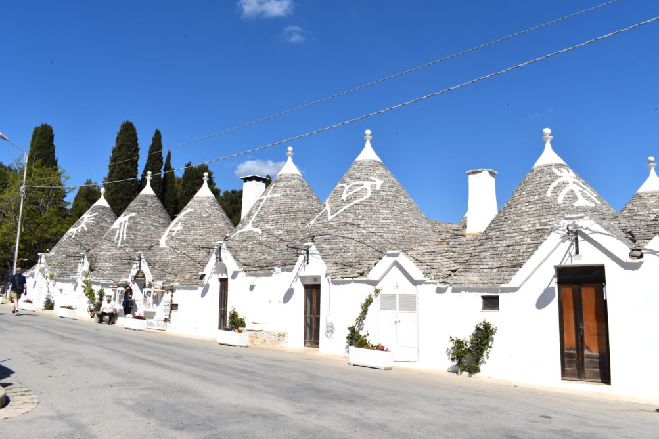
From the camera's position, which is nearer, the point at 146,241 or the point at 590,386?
the point at 590,386

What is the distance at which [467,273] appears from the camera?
1374 cm

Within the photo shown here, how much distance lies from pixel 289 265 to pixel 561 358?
32.0 feet

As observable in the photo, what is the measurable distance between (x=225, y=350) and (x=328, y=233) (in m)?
5.75

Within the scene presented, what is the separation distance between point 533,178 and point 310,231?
826cm

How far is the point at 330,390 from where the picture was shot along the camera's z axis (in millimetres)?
9000

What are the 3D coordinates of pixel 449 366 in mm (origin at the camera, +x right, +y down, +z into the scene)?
(3128, 3831, 13514)

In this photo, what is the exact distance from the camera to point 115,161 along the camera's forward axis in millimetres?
50283

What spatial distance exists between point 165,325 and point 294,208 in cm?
792

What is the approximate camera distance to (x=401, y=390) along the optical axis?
31.3 feet

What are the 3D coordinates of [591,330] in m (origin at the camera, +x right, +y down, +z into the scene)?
(6.00, 2.54, 11.90)

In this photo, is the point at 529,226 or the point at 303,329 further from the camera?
the point at 303,329

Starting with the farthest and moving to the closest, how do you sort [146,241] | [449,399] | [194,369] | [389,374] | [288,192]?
[146,241] > [288,192] > [389,374] > [194,369] > [449,399]

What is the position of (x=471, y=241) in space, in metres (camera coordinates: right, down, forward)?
(4.34, 0.68, 15.89)

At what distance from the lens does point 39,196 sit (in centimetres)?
4401

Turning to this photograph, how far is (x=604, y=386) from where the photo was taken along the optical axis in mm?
11347

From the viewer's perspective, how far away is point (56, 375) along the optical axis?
9.37 metres

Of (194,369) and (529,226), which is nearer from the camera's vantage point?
(194,369)

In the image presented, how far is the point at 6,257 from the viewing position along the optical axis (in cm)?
4157

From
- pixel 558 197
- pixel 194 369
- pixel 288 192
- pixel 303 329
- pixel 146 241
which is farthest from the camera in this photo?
pixel 146 241

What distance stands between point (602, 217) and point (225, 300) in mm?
14520

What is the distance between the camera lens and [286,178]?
2526 centimetres

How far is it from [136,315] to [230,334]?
7.71m
